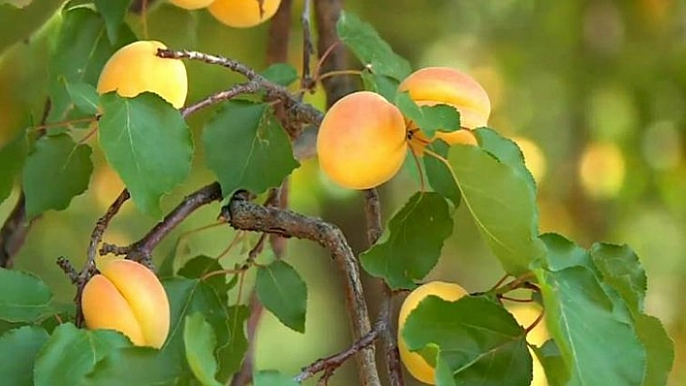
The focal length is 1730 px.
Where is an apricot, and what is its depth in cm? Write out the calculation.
Location: (361, 140)
Edge pixels: (349, 187), (375, 93)
Span in the image = √((375 − 349)² + (187 − 93)²) = 98 px
Real span ≈ 4.7 cm
Depth = focal length × real span / span in the image = 1730 × 4.7 / 98 = 83.0 cm
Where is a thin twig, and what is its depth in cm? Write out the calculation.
Location: (94, 251)
Edge pixels: (76, 323), (124, 189)
Span in the image = √((124 − 76)² + (323 − 189)²) = 142 px
Real span ≈ 7.0 cm
Depth = focal length × real span / span in the image = 1730 × 7.0 / 142 = 85.3 cm
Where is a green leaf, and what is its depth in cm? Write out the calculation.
Location: (498, 206)
Edge pixels: (464, 145), (527, 270)
Span in the image = √((527 − 464)² + (270 − 145)²) = 140 px
Real span ≈ 6.5 cm
Depth = focal length × real span / span in the image = 1730 × 6.5 / 140 = 80.3 cm
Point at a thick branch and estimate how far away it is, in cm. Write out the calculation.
Location: (167, 223)
Edge pixels: (103, 253), (220, 187)
Span in the image = √((220 − 103)² + (253 − 187)²) = 134 px
Real span ≈ 7.1 cm
Depth = focal length × real span / span in the image = 1730 × 7.1 / 134 = 91.7 cm
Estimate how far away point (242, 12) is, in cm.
105.9
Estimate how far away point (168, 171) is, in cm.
85.3
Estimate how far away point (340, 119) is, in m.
0.839
